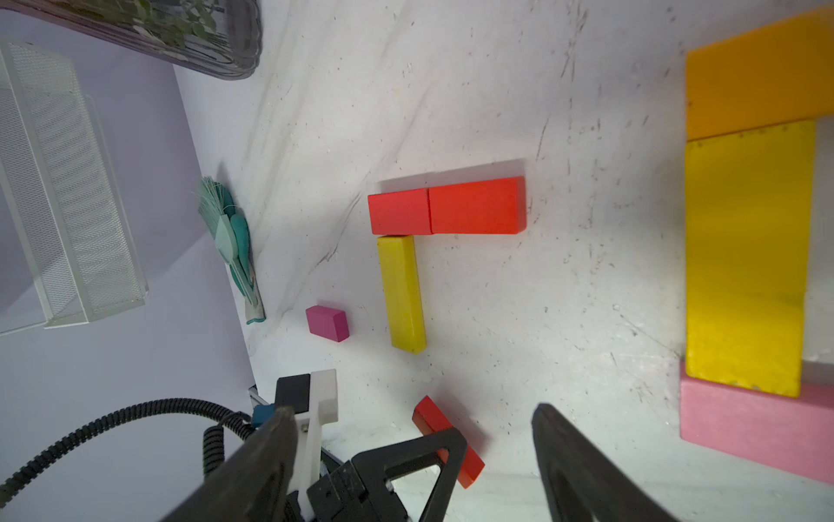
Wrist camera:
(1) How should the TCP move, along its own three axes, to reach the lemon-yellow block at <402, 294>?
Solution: 9 mm to the left, 40 mm down, 131 mm forward.
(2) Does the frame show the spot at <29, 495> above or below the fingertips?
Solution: Below.
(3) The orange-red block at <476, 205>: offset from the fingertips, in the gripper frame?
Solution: 37 mm to the right, 35 mm up, 104 mm forward.
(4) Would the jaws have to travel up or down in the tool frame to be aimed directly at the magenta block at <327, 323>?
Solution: Down.
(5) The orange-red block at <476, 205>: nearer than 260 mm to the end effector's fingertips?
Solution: Yes.
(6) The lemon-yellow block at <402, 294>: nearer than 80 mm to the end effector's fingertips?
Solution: No.
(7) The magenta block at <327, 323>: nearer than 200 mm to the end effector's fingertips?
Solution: No.
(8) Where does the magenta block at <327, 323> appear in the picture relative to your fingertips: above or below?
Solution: Above.
